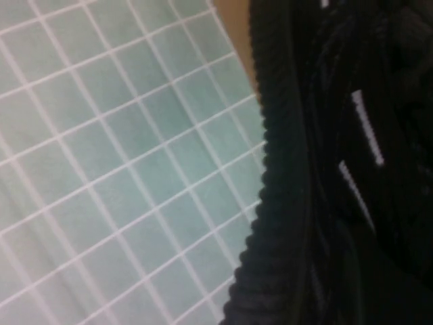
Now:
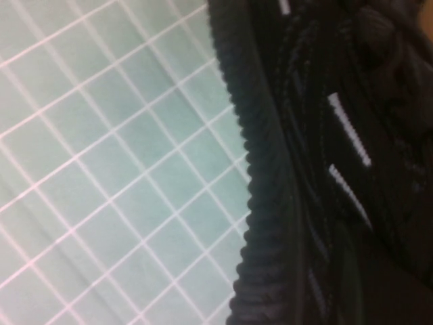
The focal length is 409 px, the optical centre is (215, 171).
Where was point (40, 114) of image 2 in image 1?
[60, 138]
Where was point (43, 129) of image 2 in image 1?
[62, 153]
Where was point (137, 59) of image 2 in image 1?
[161, 94]
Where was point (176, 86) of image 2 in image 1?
[196, 124]
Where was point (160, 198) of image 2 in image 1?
[168, 233]
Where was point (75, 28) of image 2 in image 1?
[105, 58]
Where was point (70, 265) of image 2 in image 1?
[70, 293]
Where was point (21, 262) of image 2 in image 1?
[21, 284]
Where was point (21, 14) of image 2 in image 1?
[55, 38]
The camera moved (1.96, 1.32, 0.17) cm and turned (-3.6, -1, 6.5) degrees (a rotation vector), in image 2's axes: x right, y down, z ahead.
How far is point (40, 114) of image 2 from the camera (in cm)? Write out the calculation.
Match in image 1: (60, 138)
Lens distortion: small
Without the rotation = (60, 138) rotated by (3.6, 1, -6.5) degrees = (63, 130)
Shift in x = 63 - 40 = 23 px
Pixels from centre = 63 - 215 = -152 px
Depth = (focal length * move right - pixels from centre * move ahead) / shift = (409 * 1.96 - (-152) * 0.17) / 23 = (801.64 - (-25.84)) / 23 = 827.48 / 23 = 36.0 cm
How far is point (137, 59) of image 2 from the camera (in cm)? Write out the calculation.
Match in image 1: (161, 94)
Lens distortion: small
Without the rotation = (161, 94) rotated by (3.6, 1, -6.5) degrees = (158, 74)
Shift in x = 158 - 137 = 21 px
Pixels from centre = 158 - 215 = -57 px
Depth = (focal length * move right - pixels from centre * move ahead) / shift = (409 * 1.96 - (-57) * 0.17) / 21 = (801.64 - (-9.69)) / 21 = 811.33 / 21 = 38.6 cm
